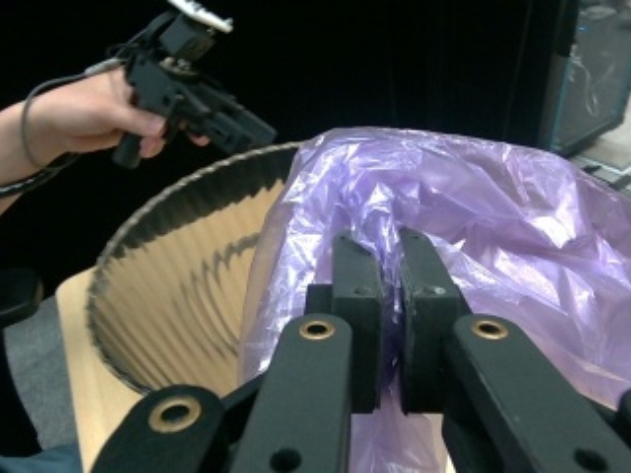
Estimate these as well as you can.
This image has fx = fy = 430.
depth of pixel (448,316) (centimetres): 7
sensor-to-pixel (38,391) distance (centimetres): 134
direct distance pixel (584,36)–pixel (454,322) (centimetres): 181
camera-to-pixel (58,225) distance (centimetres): 135
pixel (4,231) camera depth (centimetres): 128
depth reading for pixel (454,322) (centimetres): 7
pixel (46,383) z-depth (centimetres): 135
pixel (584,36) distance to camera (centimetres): 144
